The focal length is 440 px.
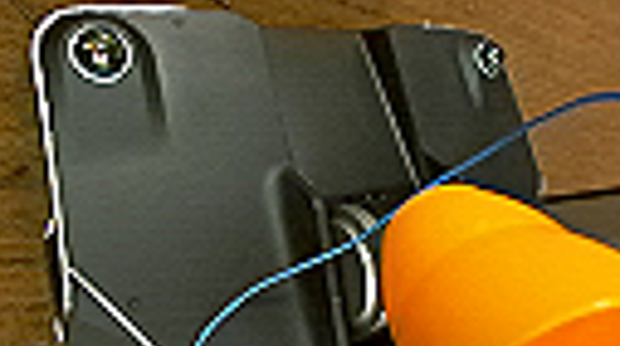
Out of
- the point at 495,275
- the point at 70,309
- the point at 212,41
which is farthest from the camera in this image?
the point at 212,41

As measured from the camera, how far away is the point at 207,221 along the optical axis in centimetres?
42.6

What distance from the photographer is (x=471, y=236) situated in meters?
0.154

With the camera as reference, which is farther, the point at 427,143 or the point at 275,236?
the point at 427,143

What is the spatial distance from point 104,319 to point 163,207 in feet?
0.350

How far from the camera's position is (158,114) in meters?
0.441

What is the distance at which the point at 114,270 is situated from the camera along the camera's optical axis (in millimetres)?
385

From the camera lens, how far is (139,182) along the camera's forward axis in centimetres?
41.5

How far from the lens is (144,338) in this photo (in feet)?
1.234

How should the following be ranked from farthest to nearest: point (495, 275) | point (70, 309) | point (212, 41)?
point (212, 41) > point (70, 309) > point (495, 275)

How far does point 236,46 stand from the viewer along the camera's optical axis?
19.60 inches

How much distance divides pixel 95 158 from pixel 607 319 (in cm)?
40.0

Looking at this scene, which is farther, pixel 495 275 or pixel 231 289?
pixel 231 289

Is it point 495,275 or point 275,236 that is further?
point 275,236

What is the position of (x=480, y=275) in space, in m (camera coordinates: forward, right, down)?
(0.134, 0.053, 0.032)

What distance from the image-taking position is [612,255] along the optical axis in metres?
0.127

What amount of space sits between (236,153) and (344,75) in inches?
8.64

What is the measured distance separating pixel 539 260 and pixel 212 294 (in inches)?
12.99

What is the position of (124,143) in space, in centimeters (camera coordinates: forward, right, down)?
(42.0, -17.2, -2.7)

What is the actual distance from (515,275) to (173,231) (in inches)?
13.48

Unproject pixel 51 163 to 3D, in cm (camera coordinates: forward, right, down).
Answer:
(39.1, -22.3, -0.8)

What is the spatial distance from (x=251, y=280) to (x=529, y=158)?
48.2 centimetres

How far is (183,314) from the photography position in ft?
1.286
